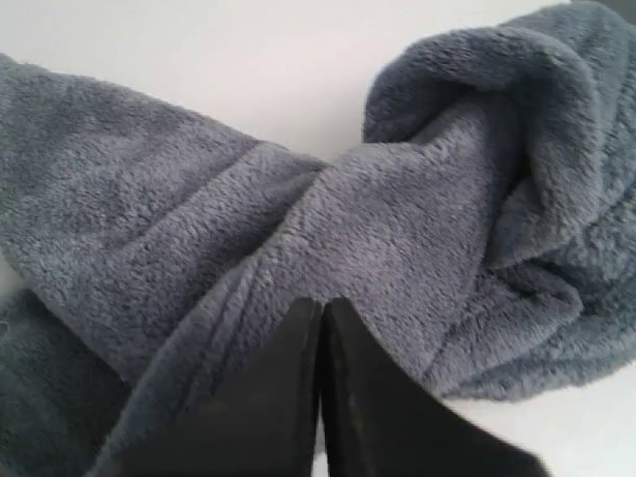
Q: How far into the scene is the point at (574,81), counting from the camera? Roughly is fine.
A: 16 centimetres
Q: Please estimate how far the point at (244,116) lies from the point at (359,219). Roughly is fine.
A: 15 centimetres
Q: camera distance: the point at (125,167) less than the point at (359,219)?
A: no
